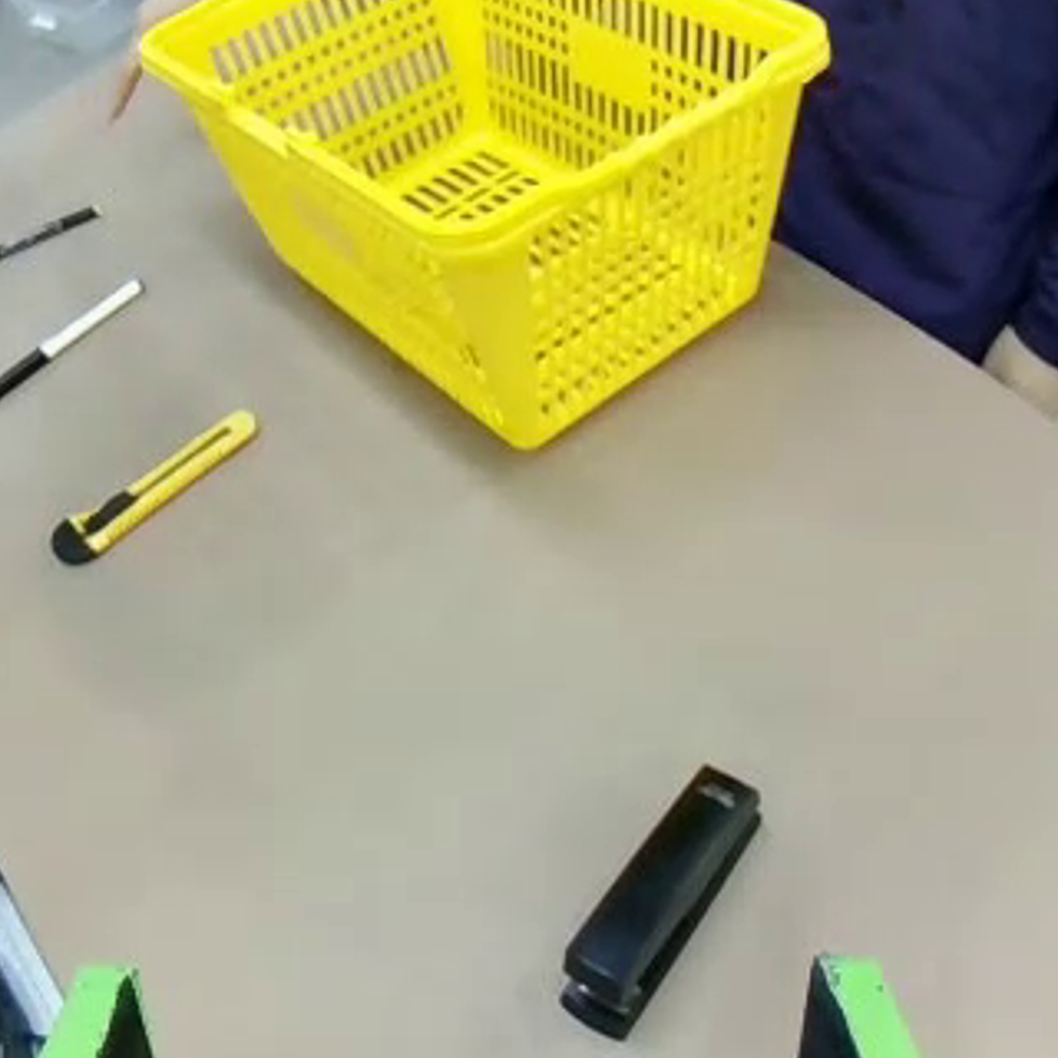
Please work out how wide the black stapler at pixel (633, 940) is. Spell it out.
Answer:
four centimetres
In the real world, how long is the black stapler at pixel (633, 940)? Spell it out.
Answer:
twelve centimetres
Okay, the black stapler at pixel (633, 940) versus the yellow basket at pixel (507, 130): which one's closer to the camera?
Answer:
the black stapler
